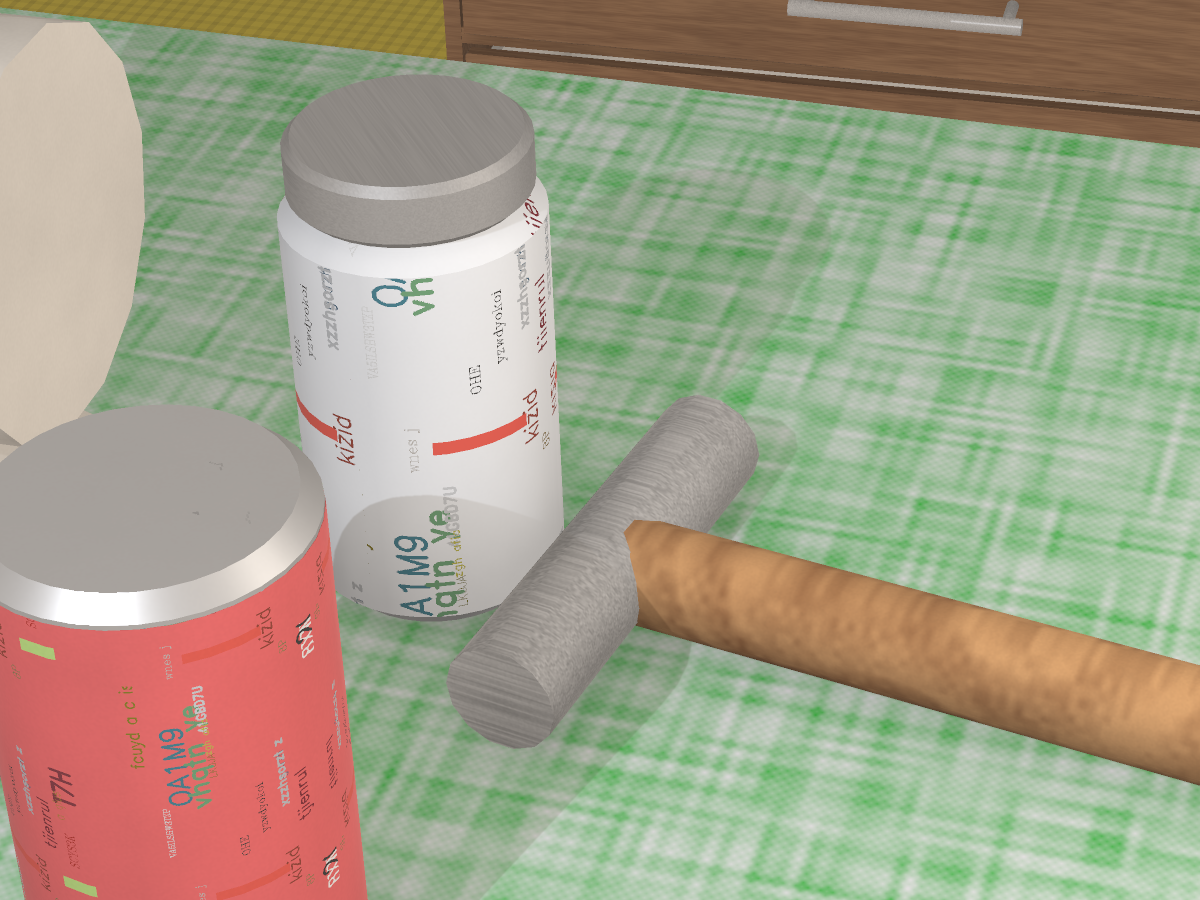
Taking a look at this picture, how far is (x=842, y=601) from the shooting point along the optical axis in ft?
2.11

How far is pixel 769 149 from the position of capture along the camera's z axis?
2.842 ft

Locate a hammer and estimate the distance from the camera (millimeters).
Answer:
(795, 620), 646 millimeters

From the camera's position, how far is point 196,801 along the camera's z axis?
1.692ft

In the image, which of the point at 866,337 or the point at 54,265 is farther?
the point at 866,337

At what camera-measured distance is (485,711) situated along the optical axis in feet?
2.10

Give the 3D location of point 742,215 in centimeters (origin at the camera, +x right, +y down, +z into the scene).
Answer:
(4.1, -6.8, 83.4)

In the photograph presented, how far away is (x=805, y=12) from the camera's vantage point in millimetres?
1873

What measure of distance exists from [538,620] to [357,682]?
5.2cm

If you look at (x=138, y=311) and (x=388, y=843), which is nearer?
(x=388, y=843)

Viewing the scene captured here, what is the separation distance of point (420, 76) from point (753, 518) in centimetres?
14.0

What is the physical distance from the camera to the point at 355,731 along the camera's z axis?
2.132 feet

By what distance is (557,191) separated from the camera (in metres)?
0.85

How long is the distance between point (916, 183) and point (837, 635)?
0.789ft

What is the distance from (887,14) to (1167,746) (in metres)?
1.29

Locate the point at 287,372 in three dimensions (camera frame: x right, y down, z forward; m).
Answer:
(-0.084, -0.021, 0.773)

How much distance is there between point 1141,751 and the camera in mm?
617

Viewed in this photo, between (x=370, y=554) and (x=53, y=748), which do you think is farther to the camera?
(x=370, y=554)
